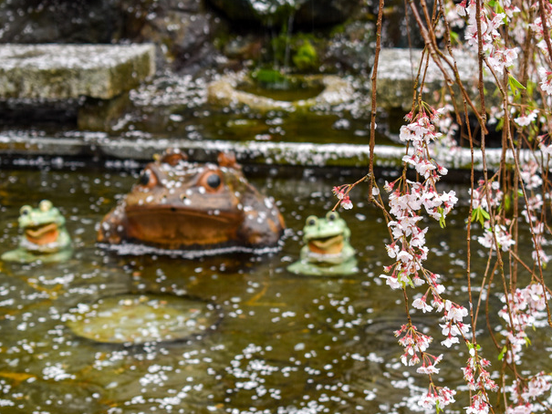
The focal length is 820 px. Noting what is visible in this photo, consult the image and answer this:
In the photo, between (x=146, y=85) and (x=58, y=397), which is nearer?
(x=58, y=397)

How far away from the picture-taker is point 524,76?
6.24ft

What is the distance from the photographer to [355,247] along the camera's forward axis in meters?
4.21

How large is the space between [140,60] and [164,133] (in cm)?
78

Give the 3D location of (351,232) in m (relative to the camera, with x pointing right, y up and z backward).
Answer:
(0.41, -0.14, -4.41)

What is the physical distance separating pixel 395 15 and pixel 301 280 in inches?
203

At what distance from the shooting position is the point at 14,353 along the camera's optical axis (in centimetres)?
313

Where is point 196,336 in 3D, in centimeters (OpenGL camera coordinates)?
(-32, -52, -327)

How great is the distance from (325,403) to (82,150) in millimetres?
3331

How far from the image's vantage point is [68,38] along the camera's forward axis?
25.7 ft

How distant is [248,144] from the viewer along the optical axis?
5.45m

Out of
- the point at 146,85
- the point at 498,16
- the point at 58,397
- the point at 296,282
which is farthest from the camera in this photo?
the point at 146,85

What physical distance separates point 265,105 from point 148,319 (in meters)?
3.53

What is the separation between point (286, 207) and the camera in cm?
484

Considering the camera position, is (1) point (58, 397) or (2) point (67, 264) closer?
(1) point (58, 397)

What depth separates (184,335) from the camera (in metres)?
3.29

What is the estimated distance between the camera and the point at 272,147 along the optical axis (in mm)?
5403

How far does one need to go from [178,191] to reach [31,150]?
193 centimetres

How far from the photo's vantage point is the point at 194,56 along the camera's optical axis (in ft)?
26.5

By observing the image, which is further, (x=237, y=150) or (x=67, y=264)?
(x=237, y=150)

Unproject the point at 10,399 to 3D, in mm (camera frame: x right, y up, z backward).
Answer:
(-916, -666, -2817)

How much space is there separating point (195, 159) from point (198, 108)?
129 cm

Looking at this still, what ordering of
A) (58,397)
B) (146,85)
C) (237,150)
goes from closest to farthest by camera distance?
(58,397)
(237,150)
(146,85)
